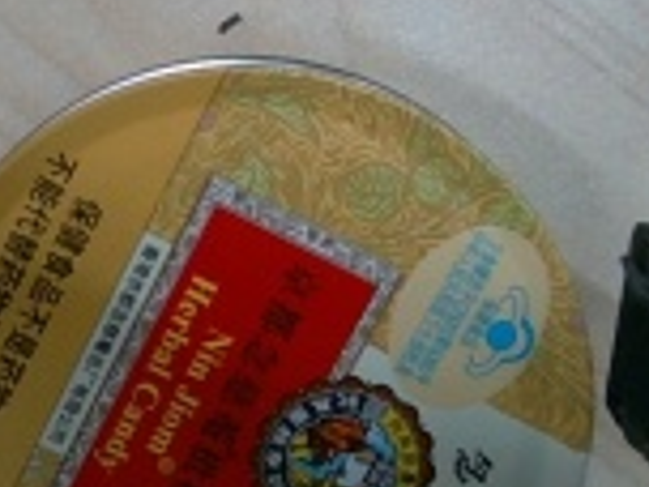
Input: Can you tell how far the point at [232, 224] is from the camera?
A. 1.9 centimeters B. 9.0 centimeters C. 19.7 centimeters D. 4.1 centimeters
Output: B. 9.0 centimeters
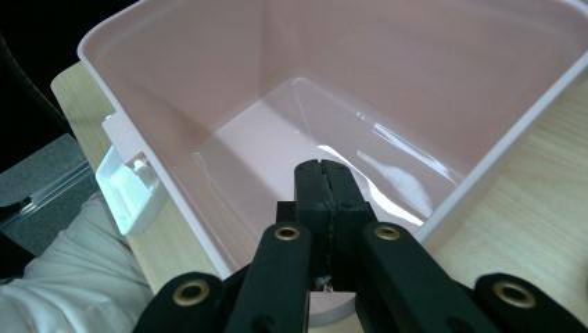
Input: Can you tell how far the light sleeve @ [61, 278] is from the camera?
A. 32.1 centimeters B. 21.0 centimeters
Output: A. 32.1 centimeters
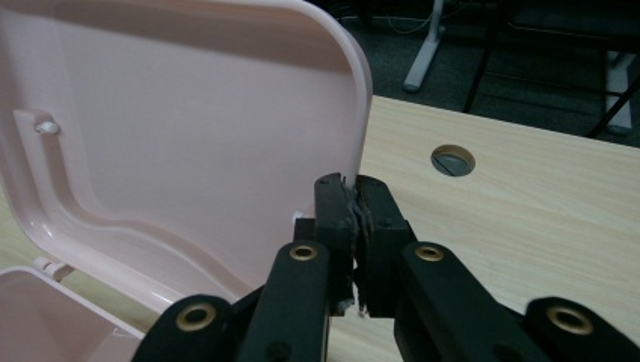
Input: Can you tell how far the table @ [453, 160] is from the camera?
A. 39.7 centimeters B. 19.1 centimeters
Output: A. 39.7 centimeters
